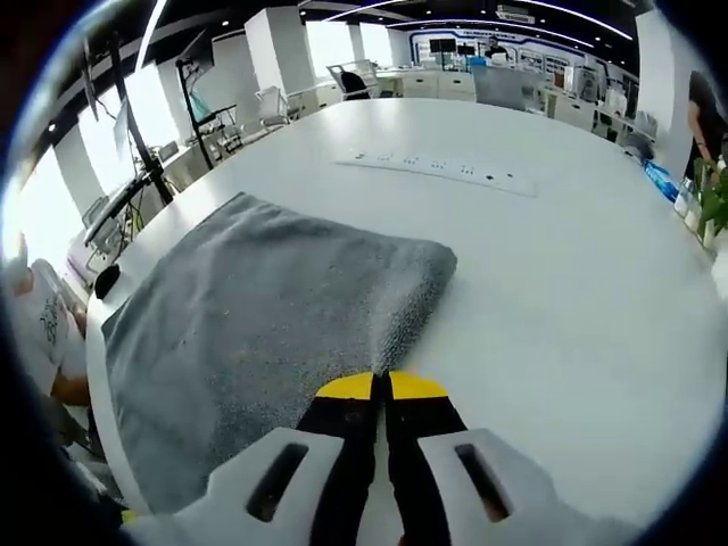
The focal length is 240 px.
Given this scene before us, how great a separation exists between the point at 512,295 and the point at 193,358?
0.254 m

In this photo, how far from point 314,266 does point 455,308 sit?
111 mm

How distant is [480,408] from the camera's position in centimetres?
11.2

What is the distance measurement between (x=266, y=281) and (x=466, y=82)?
8.203 ft

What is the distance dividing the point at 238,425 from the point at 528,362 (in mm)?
189

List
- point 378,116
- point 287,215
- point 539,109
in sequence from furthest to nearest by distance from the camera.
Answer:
point 539,109 → point 378,116 → point 287,215

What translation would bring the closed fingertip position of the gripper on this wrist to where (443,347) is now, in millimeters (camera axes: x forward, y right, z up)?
(15, 31, 4)

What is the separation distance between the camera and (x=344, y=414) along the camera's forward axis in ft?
0.244

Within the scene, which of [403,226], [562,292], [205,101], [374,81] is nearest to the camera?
[562,292]

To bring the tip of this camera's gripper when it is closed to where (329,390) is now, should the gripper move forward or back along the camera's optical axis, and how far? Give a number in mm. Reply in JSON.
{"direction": "back", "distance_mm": 37}

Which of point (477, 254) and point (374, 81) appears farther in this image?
point (374, 81)

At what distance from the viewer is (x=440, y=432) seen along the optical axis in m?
0.062

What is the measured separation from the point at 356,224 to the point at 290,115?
376.9cm

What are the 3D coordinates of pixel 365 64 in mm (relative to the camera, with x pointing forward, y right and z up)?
(1966, -116, 2237)

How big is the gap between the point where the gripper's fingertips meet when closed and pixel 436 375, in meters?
0.027

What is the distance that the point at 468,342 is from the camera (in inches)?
5.58

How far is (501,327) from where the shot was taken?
0.144m

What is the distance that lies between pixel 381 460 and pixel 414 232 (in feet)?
0.600

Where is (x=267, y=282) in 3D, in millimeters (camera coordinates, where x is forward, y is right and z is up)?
(185, -90, -13)

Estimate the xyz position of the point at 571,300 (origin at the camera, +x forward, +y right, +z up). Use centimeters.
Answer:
(14.3, 15.5, -2.7)

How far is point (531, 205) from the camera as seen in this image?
0.739ft

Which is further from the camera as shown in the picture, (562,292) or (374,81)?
(374,81)

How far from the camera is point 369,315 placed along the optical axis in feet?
0.479

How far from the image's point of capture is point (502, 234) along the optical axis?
20.1 cm

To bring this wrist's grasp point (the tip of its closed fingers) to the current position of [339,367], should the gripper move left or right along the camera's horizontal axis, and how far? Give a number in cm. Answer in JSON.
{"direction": "left", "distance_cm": 3.2}

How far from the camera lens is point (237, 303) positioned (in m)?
0.175

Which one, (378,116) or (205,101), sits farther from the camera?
(205,101)
